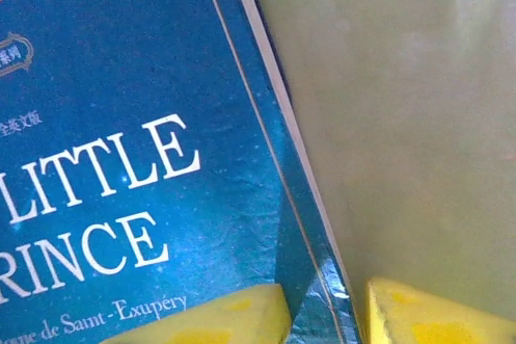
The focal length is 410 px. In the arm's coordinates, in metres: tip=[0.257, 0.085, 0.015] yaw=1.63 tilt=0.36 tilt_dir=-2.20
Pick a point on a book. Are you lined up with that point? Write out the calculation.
Book: pixel (146, 191)
Spot straight below the gripper: (319, 298)
Error right in the image ≈ -0.034 m
Error up in the image ≈ 0.027 m
Image right, in the arm's axes = (cos(yaw), sin(yaw)) = (cos(1.63), sin(1.63)) = (-0.059, 0.998)
Image up, in the arm's axes = (-sin(yaw), cos(yaw)) = (-0.998, -0.059)
Move = error right * image right + error up * image up = -0.034 * (-0.059, 0.998) + 0.027 * (-0.998, -0.059) = (-0.025, -0.036) m
Target = tip + move = (0.257, 0.085) + (-0.025, -0.036) = (0.232, 0.049) m
Length of the move = sqrt((-0.025)^2 + (-0.036)^2) = 0.044 m
Lined up (within 0.02 m)? 0.044 >= 0.02, so no
